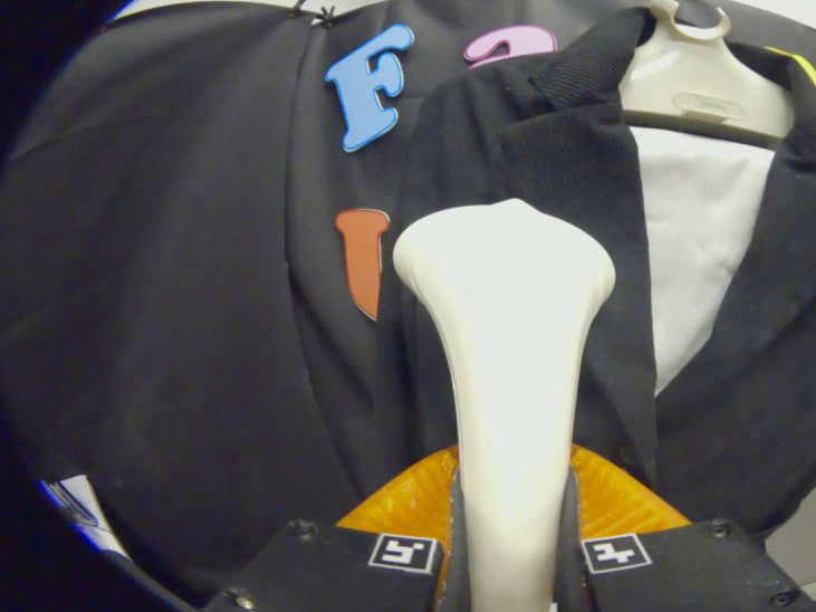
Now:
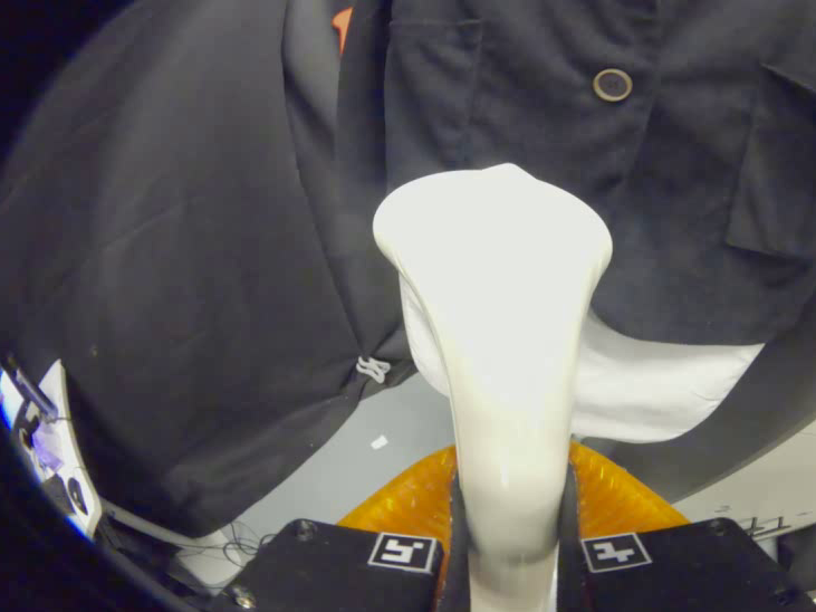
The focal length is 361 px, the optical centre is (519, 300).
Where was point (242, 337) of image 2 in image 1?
[257, 506]
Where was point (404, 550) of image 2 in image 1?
on the gripper
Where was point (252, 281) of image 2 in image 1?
[267, 468]
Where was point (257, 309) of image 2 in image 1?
[271, 488]
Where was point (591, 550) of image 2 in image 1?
on the gripper
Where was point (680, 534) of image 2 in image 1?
on the gripper
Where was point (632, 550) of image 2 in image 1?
on the gripper
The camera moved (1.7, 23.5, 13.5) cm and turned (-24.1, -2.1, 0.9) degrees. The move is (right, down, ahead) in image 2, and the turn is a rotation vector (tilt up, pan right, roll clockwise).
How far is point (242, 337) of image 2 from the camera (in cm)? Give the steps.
In image 1: (257, 506)
Lens distortion: too large to triangulate
Depth by eye ≈ 68.3 cm
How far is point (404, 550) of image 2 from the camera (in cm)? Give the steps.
In image 1: it moves with the camera, so can't triangulate
Depth by eye ≈ 5.9 cm
